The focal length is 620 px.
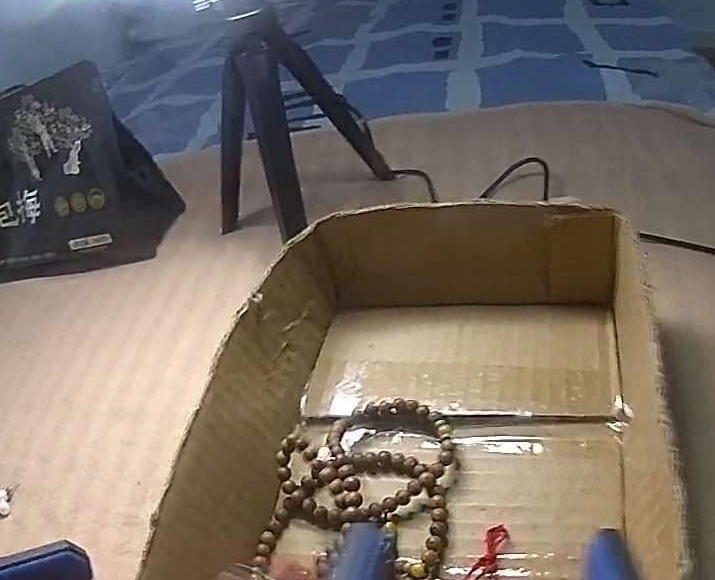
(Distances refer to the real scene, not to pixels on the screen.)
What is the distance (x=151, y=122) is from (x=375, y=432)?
0.600 meters

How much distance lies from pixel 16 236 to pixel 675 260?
1.730ft

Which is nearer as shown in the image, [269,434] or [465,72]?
[269,434]

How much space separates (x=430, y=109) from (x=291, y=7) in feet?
1.997

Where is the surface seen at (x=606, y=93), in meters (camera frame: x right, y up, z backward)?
(0.227, 0.195, -0.535)

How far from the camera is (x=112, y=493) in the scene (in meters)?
0.304

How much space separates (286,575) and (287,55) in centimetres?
29.4

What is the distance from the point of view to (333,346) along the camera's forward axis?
33.2cm

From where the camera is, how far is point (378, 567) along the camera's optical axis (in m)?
0.096

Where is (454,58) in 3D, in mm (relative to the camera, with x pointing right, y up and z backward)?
(102, 273, -679)

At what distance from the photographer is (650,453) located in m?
0.198

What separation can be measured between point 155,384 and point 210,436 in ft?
0.426

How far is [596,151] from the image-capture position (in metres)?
0.442

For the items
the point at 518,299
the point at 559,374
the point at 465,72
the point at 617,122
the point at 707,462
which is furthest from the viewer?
the point at 465,72

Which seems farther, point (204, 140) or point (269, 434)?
point (204, 140)

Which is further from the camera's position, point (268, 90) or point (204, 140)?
point (204, 140)

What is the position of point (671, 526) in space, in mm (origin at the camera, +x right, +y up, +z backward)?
(95, -72, -161)

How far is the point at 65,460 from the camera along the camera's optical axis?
0.332m

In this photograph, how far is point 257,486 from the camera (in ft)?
0.861

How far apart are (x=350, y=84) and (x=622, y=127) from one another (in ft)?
1.058

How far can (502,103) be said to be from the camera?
0.548 m

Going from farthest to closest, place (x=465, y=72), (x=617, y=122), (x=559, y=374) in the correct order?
(x=465, y=72)
(x=617, y=122)
(x=559, y=374)

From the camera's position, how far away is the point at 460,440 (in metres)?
0.269
